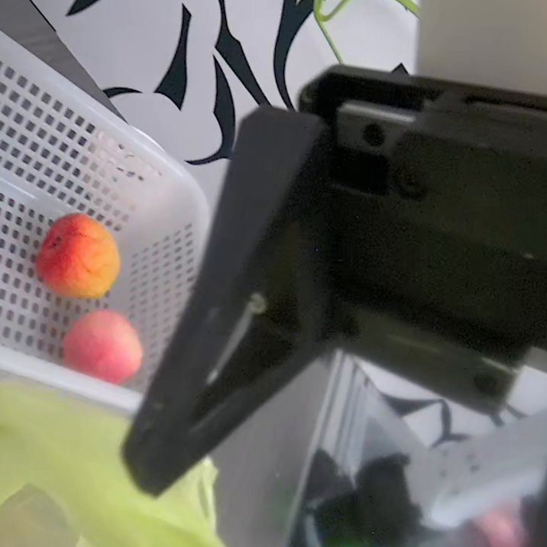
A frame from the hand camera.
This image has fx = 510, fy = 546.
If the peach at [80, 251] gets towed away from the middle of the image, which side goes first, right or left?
Left
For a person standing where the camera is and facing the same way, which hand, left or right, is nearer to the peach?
Left
